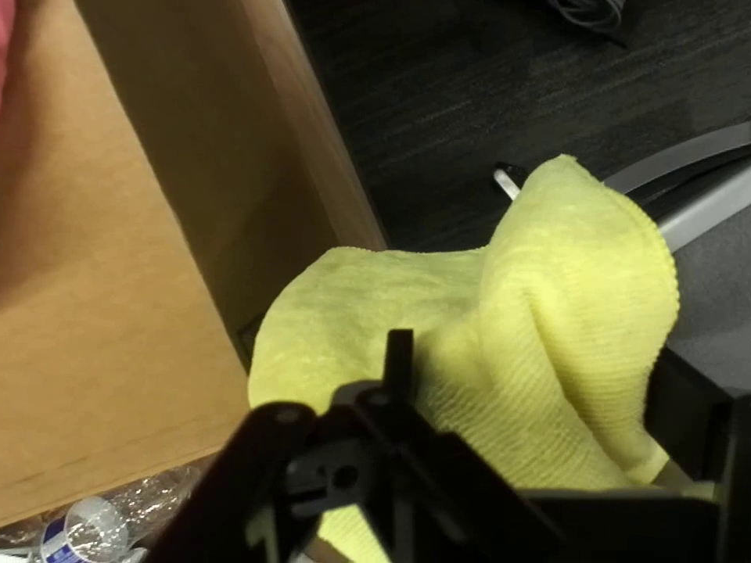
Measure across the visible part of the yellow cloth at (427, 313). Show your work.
Real span ≈ 11.6 cm
Opposite edges: (275, 302), (668, 331)
Span in pixels = √((668 - 275)² + (331 - 302)²) = 394 px
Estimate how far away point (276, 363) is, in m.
0.164
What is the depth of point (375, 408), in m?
0.119
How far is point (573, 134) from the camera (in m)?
1.165
